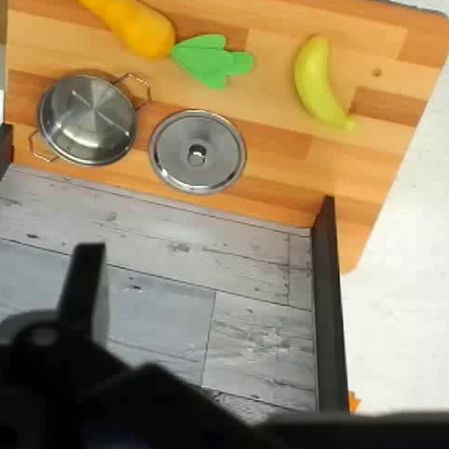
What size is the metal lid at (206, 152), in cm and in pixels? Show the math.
Physical size ≈ 9.6 cm
Edge pixels: (150, 152), (245, 152)
Apparent size = 245 - 150 = 95 px
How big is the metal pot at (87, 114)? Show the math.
Physical size ≈ 9.6 cm
Edge pixels: (37, 113), (136, 122)
Apparent size = sqrt((136 - 37)^2 + (122 - 113)^2) = 99 px
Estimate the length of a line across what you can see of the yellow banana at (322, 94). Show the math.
Physical size ≈ 7.8 cm
Edge pixels: (305, 42), (332, 124)
Apparent size = sqrt((332 - 305)^2 + (124 - 42)^2) = 86 px
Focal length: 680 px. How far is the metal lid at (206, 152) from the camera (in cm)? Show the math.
Distance = focal length * physical size / apparent size = 680 * 9.6 / 95 = 68.7 cm
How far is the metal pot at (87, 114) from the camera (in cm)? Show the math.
Distance = focal length * physical size / apparent size = 680 * 9.6 / 99 = 65.9 cm
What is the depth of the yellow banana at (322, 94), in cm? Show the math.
Distance = focal length * physical size / apparent size = 680 * 7.8 / 86 = 61.7 cm
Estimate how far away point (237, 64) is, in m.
0.607
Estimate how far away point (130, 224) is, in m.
0.674
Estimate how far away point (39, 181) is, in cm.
70.7
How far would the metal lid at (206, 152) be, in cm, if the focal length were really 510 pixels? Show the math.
Distance = focal length * physical size / apparent size = 510 * 9.6 / 95 = 51.5 cm
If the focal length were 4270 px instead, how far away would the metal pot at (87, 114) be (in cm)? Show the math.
Distance = focal length * physical size / apparent size = 4270 * 9.6 / 99 = 414.1 cm
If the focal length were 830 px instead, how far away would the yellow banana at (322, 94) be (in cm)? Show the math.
Distance = focal length * physical size / apparent size = 830 * 7.8 / 86 = 75.3 cm
